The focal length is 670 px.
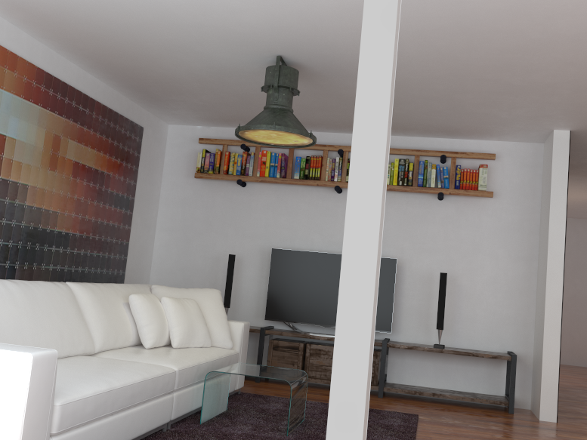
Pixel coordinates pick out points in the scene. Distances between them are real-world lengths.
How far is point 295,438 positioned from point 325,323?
2365 millimetres

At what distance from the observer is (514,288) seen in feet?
20.6

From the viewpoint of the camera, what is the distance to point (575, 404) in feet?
22.2

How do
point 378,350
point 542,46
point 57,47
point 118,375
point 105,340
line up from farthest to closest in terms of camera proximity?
point 378,350 → point 57,47 → point 105,340 → point 542,46 → point 118,375

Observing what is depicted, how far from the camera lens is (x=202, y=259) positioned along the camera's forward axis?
6952 mm

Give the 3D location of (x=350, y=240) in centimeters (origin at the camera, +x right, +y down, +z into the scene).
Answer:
(14, 5, 164)

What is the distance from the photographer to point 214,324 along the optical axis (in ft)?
17.2

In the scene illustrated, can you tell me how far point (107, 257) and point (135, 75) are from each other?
1.68m

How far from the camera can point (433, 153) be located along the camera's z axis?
21.1ft

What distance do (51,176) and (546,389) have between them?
4.37m

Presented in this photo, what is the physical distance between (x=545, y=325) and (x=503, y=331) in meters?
0.62

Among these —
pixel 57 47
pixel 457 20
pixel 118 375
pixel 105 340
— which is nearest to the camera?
pixel 118 375

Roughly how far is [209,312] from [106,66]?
210cm

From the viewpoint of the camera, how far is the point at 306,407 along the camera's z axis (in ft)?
16.9

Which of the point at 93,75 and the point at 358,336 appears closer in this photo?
the point at 358,336

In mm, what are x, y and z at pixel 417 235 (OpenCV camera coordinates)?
(1213, 155, 6527)

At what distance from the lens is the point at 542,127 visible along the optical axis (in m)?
5.82

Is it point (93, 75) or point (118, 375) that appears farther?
point (93, 75)

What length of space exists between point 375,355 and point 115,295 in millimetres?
2594

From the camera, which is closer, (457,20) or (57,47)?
(457,20)

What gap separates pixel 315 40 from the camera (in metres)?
4.26

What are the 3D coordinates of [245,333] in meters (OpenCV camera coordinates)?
(-0.38, 0.92, 5.47)

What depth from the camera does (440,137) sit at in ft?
21.5
